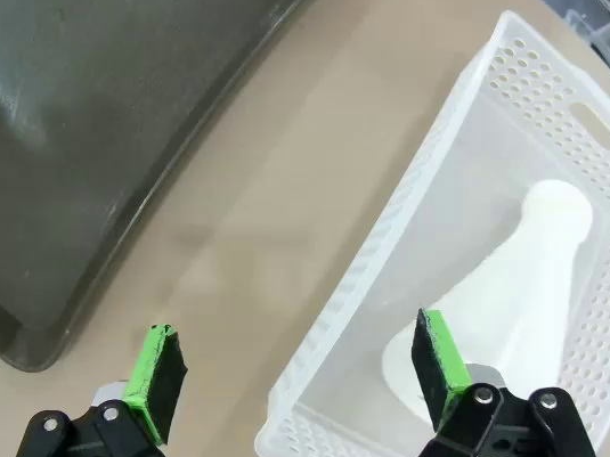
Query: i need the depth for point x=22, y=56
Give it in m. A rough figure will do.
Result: approx. 0.23 m
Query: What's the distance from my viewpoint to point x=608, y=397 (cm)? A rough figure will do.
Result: approx. 21 cm
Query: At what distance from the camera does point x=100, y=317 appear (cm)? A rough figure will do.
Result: approx. 23 cm
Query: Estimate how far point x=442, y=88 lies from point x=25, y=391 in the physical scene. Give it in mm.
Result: approx. 362 mm
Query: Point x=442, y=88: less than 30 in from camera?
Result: yes
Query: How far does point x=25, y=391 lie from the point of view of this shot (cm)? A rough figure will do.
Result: approx. 22 cm
